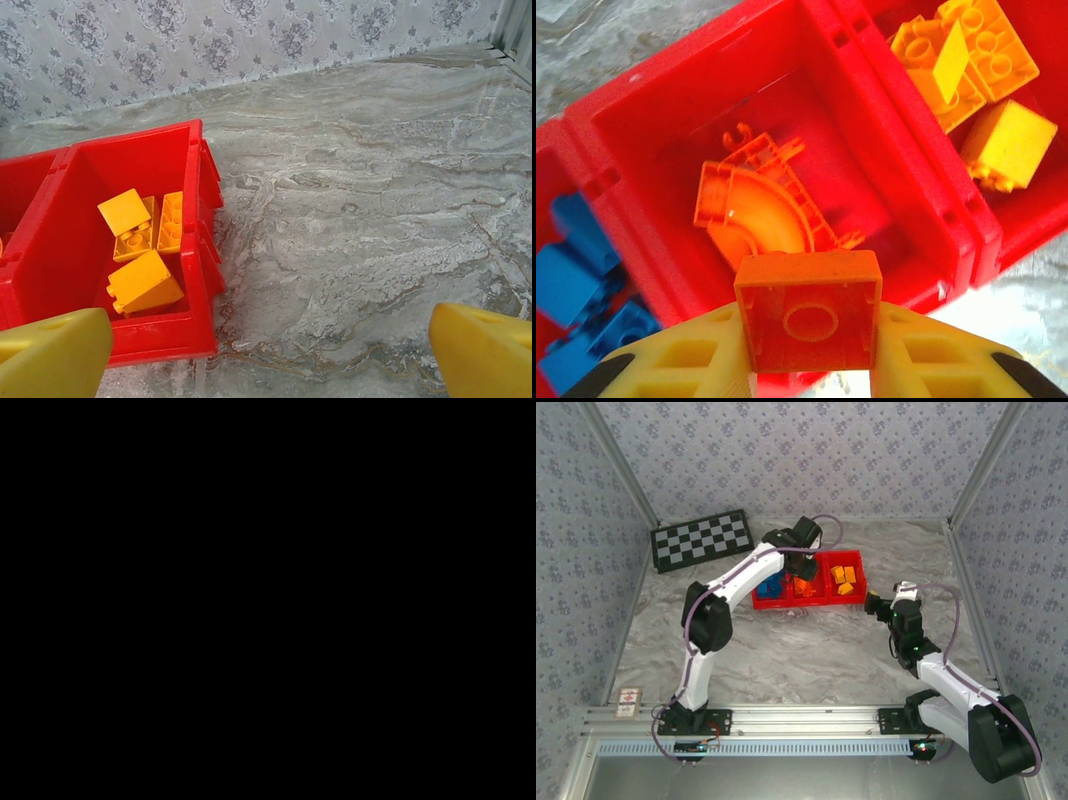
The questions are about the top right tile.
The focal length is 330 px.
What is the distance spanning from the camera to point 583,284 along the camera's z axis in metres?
0.181

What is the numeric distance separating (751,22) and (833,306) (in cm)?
11.9

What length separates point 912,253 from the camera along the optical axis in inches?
8.17

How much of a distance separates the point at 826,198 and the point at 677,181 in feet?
0.299

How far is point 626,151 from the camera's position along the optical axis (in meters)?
0.148

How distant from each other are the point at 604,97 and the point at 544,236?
0.112 metres

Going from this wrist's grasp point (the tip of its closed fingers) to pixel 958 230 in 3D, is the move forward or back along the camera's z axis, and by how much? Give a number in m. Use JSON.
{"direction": "forward", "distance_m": 0.042}

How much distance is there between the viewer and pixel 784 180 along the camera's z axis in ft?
0.617

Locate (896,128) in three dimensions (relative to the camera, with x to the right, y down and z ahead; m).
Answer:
(0.038, -0.030, 0.136)

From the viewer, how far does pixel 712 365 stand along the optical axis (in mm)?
59

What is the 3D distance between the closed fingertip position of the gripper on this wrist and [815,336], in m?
0.017

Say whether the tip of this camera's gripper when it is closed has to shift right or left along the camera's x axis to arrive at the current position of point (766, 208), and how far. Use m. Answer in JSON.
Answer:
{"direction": "left", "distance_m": 0.022}

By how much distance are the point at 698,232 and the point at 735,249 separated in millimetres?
22

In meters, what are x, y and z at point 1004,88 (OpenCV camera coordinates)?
(0.115, -0.065, 0.187)

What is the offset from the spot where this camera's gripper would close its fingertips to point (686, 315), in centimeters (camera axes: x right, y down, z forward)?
(-5.1, 1.4, 4.3)

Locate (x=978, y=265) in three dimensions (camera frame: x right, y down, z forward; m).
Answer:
(0.080, 0.031, 0.150)

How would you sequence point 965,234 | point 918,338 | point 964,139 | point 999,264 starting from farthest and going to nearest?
point 964,139, point 999,264, point 965,234, point 918,338

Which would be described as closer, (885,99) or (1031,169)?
(885,99)

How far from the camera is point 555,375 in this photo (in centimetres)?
18.1

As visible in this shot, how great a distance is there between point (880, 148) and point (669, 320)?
0.121 metres

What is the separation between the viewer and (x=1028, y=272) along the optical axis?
0.708 feet

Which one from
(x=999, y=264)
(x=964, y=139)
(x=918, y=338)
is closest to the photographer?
(x=918, y=338)

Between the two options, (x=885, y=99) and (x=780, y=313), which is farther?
(x=885, y=99)

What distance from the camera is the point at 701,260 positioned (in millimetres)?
157

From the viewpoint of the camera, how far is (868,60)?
5.28 inches

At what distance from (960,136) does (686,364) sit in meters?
0.201
